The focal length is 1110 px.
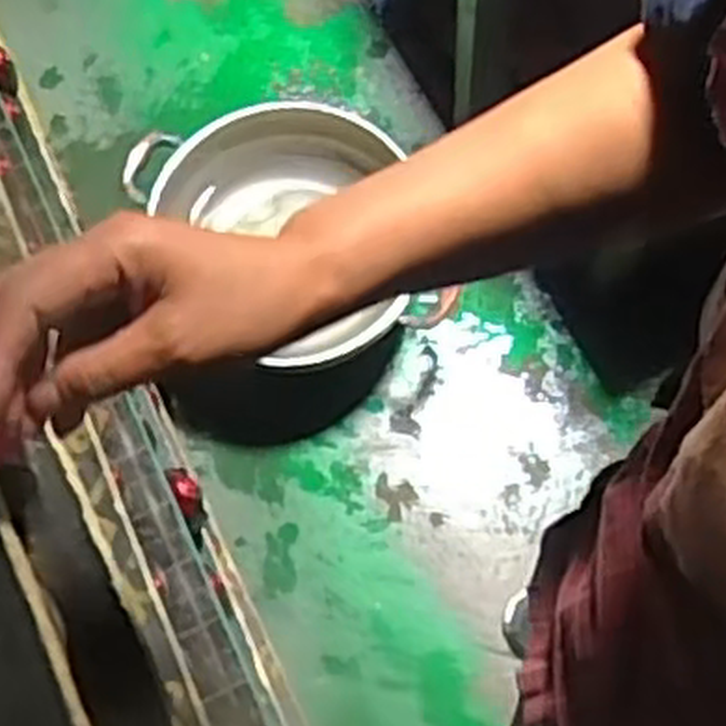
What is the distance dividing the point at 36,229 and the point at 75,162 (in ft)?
1.72

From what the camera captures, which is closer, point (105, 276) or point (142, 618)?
point (105, 276)

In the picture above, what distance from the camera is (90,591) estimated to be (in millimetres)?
600

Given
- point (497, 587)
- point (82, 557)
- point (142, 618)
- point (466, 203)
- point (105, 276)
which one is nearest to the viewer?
point (105, 276)

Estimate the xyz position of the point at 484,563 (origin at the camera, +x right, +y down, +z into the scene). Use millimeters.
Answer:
(141, 227, 1345)

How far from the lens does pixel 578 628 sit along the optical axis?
523 mm

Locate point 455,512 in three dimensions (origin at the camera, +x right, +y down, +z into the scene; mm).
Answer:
(109, 173, 1370)

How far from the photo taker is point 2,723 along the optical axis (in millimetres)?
411

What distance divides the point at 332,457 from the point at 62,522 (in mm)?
774

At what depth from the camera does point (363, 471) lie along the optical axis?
1.37m

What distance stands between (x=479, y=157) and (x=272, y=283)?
10.5 centimetres

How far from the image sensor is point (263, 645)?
1.22 meters

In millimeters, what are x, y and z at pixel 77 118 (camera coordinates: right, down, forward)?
(-404, -345, 1523)

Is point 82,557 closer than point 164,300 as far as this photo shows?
No

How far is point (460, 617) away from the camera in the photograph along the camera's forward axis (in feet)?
4.34

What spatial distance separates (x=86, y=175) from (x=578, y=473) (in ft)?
2.48

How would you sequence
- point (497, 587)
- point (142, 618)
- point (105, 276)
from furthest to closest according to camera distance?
point (497, 587), point (142, 618), point (105, 276)

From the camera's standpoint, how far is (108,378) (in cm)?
39.6

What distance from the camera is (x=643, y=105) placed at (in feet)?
1.39

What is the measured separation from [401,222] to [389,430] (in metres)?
0.96

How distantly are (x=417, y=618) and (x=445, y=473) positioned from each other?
171 millimetres

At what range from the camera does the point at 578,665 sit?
52.0 centimetres

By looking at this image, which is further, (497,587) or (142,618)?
(497,587)
